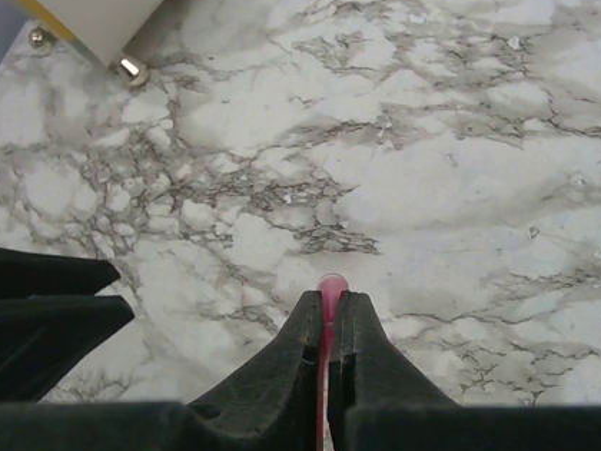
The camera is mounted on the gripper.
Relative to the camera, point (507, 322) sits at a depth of 33.1 cm.
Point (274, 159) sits 46.1 cm from the camera.
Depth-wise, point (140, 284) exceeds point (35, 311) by 22.6 cm.
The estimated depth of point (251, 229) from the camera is 44.5 cm.
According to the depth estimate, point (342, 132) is 44.1 cm from the camera.
